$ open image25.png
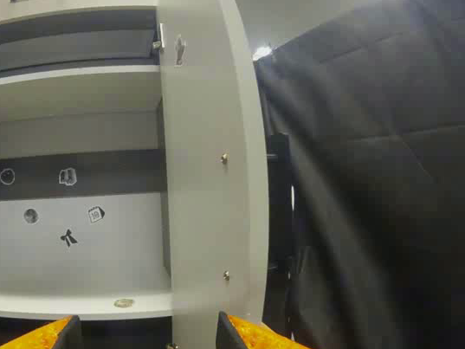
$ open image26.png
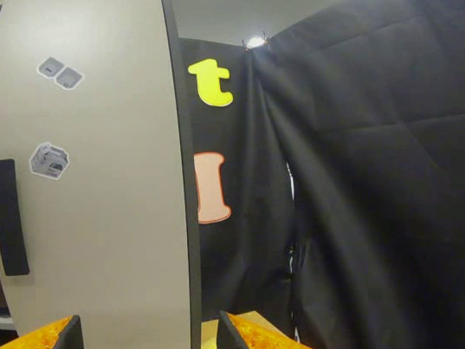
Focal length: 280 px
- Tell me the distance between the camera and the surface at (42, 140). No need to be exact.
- 257 millimetres
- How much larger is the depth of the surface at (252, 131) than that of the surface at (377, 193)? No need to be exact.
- 432 millimetres
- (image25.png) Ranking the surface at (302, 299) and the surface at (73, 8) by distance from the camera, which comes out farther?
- The surface at (302, 299)
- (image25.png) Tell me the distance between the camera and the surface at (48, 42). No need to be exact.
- 469 millimetres
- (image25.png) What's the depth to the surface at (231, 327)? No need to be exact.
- 125 millimetres
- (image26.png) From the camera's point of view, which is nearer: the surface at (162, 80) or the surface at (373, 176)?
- The surface at (162, 80)
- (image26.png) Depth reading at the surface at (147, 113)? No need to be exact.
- 319 millimetres
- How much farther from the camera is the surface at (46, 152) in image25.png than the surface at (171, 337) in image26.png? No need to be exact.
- 244 millimetres
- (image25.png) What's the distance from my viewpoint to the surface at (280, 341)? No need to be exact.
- 107 millimetres
